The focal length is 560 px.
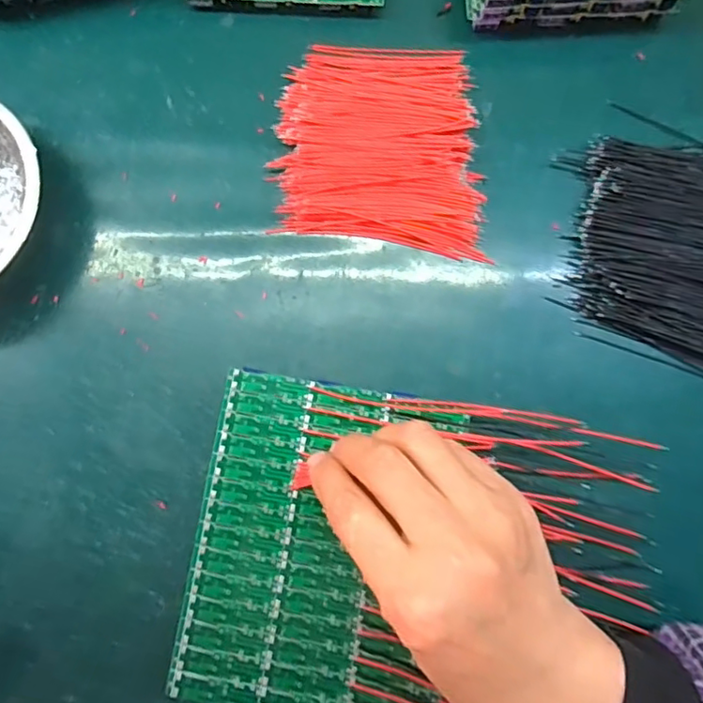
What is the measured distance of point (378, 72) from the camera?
1.061ft

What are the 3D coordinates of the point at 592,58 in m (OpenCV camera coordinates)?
(0.149, -0.182, 0.332)

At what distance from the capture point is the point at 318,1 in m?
0.318

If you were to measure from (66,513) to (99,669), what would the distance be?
0.244ft

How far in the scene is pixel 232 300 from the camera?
12.45 inches

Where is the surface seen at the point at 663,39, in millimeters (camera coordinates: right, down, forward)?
(193, -194, 335)

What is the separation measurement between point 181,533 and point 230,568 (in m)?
0.033

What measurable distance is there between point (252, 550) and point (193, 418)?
7.3 cm

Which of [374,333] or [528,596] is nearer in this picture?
[528,596]

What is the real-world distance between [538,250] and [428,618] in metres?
0.200

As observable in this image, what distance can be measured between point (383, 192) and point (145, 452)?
0.191 meters

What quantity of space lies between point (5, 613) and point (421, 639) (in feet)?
0.699

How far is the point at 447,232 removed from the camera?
12.47 inches

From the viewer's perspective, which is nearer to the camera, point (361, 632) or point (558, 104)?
point (361, 632)

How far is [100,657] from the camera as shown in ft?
0.978

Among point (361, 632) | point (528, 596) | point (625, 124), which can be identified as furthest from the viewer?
point (625, 124)

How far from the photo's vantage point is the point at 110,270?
0.312 m

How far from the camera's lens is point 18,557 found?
0.980ft

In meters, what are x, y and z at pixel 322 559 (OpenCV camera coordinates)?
(-0.015, 0.098, 0.294)

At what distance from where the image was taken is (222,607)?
0.290m

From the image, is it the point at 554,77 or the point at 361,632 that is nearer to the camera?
the point at 361,632

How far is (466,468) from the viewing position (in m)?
0.249

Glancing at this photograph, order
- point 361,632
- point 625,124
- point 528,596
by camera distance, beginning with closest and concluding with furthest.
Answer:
point 528,596 < point 361,632 < point 625,124
